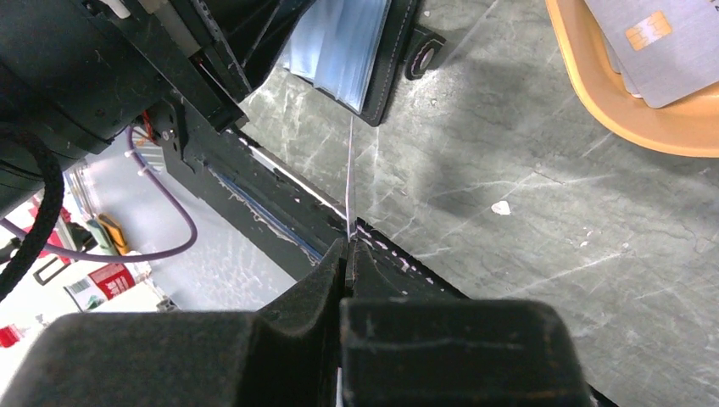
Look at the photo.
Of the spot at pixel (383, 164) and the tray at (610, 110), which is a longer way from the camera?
The spot at pixel (383, 164)
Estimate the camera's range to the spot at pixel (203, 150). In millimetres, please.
378 millimetres
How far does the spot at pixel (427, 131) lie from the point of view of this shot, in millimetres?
211 millimetres
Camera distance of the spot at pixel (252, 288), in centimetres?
45.0 centimetres
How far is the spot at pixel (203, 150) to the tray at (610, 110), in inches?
14.1 inches
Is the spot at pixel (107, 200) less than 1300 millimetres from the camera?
Yes
